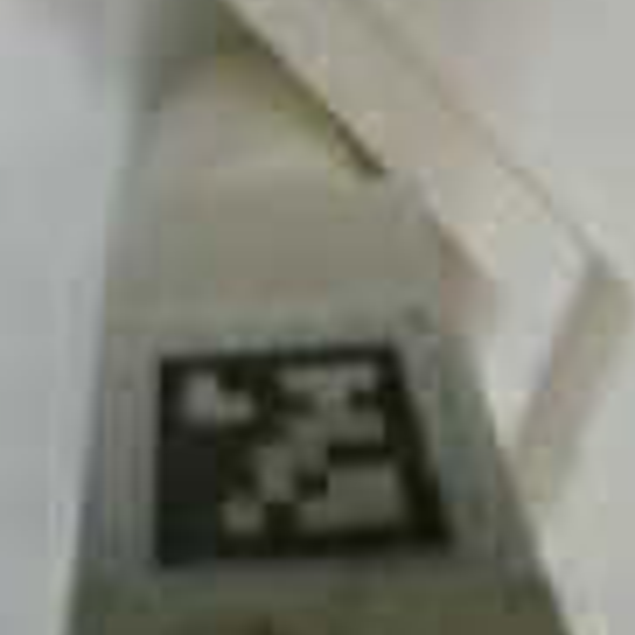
How far does the camera sit from point x=66, y=191? (in inches) Return JSON. Answer: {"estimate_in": 5.3}
How far does the camera sit from point x=87, y=10? (in inches) Return JSON. Answer: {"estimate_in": 5.2}
How far does the camera sit from point x=205, y=66? (in inches) Return JSON. Answer: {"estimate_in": 5.3}
